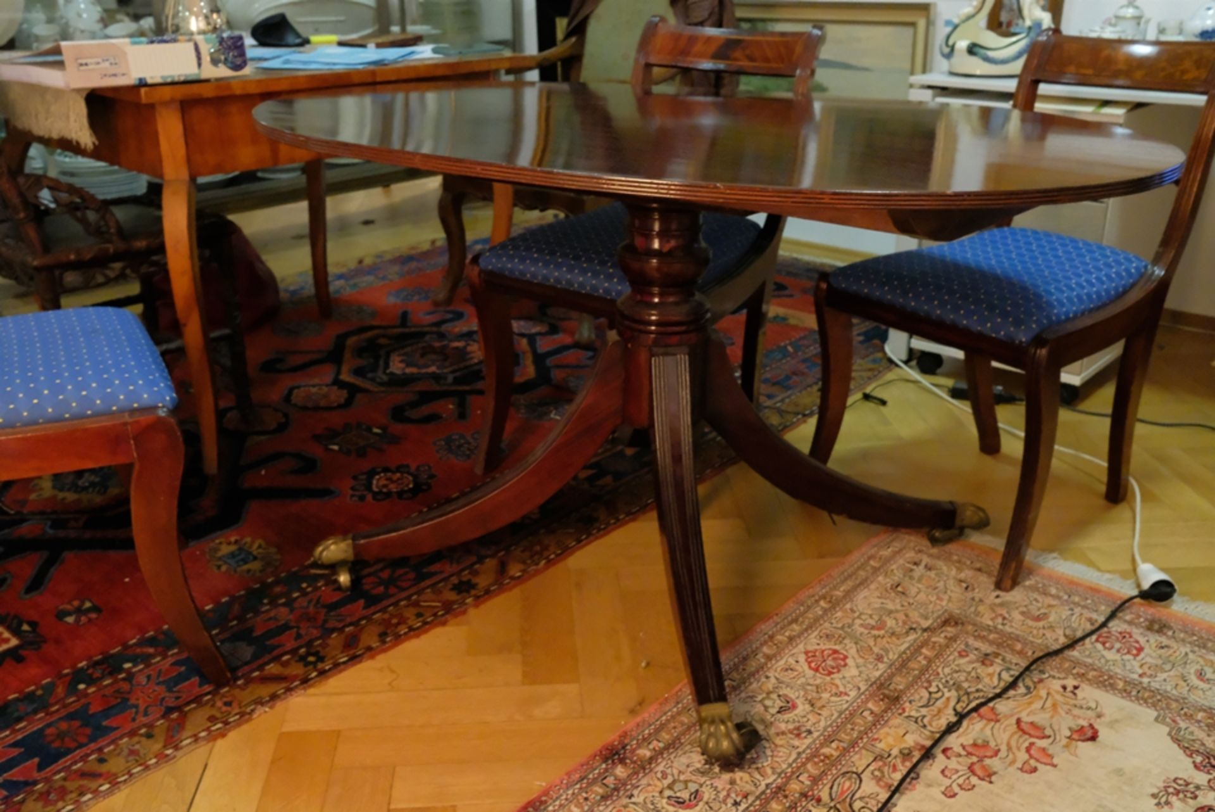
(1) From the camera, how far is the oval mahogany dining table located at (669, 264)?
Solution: Close to 6.9 ft.
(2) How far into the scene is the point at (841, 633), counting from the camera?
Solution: I'd say 7.6 ft.
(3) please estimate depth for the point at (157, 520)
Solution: The point at (157, 520) sits about 6.7 ft away.
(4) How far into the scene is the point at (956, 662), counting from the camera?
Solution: Roughly 7.4 ft from the viewpoint.
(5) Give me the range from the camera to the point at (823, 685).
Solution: Approximately 7.2 ft.
